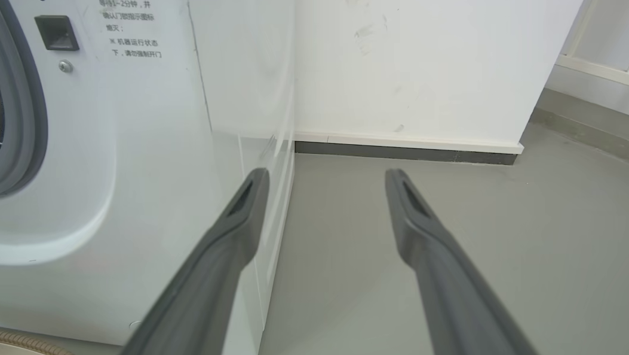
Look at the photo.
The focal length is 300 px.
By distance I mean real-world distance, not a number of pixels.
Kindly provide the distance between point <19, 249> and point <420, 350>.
22.7 inches.
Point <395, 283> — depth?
23.5 inches.
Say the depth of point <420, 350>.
19.6 inches.
